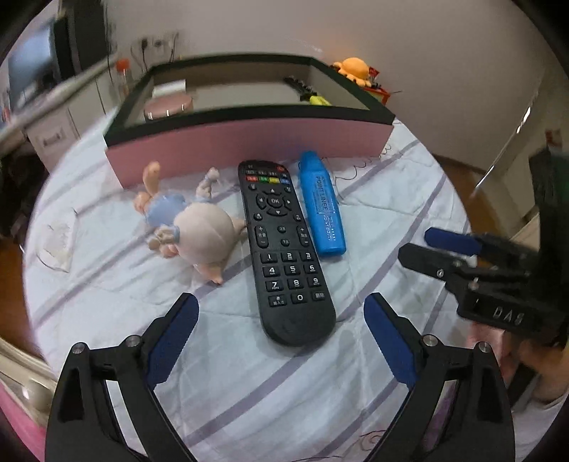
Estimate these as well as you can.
Ranking the black remote control and the blue highlighter by distance from the camera, which comes out farther? Format: JSON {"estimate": "blue highlighter"}
How far back from the lens is the small pig doll in millimeters? Format: JSON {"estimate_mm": 119}
Is the blue highlighter more than 10 mm wide, edge to edge? Format: JSON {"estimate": true}
